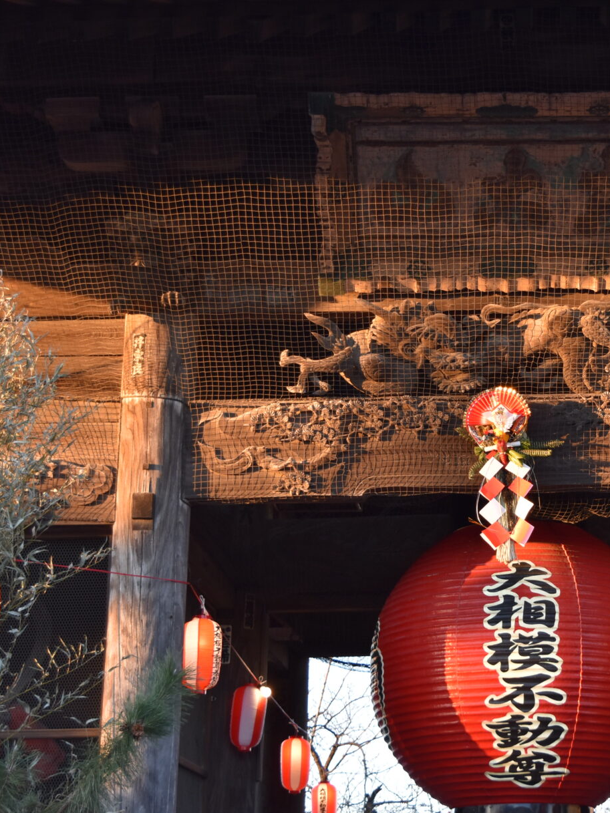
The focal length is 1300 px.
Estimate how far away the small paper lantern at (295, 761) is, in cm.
781.6
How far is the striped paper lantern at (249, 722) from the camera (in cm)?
767.6
